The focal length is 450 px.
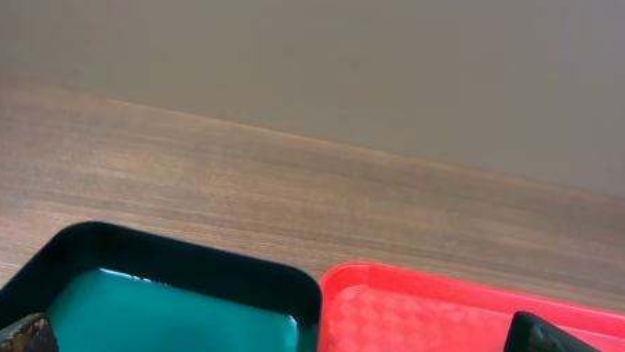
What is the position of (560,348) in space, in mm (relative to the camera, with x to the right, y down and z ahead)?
(43, 30, 80)

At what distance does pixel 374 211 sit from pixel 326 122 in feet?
0.601

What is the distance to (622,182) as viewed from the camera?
2.141 ft

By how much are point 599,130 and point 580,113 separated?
0.038 metres

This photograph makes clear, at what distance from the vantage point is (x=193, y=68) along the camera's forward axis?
23.35 inches

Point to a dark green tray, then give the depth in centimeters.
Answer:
(188, 268), 31.9 centimeters

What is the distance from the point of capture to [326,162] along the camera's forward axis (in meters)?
0.569

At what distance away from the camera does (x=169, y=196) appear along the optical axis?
43.7 centimetres

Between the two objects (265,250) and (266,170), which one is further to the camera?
(266,170)

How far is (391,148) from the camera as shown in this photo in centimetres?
63.8

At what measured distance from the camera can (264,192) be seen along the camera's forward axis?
47.7 cm

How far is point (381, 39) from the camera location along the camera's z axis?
0.568 metres

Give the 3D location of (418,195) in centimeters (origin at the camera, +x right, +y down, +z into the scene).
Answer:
(12.5, 2.3, 54.2)

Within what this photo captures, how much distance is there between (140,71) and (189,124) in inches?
4.04

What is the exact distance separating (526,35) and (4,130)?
2.061 ft

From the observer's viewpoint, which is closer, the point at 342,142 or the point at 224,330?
the point at 224,330

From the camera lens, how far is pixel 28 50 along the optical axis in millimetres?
589
